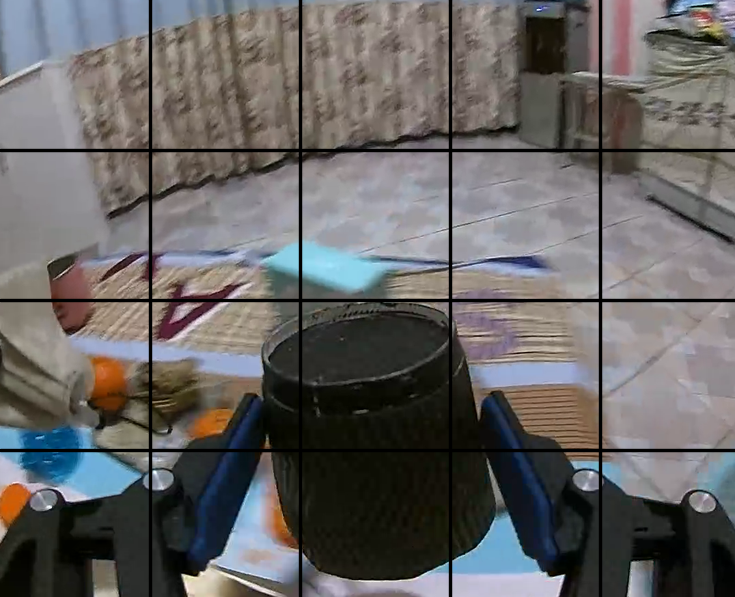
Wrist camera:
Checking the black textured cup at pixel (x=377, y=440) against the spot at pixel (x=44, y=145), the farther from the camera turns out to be the spot at pixel (x=44, y=145).
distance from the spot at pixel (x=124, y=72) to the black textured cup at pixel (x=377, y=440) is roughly 2.43m
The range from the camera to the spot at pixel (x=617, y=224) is 1.58m.
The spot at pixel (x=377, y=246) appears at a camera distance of 1.53m.
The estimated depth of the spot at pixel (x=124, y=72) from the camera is 1.74m.
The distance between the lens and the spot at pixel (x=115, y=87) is 1.75m.
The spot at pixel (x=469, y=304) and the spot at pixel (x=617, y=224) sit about 1.57m from each other.
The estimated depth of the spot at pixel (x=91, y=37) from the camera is 1.54m.
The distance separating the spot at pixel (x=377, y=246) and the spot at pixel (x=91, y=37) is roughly 1.90m.
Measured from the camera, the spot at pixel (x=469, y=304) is 0.41m away.
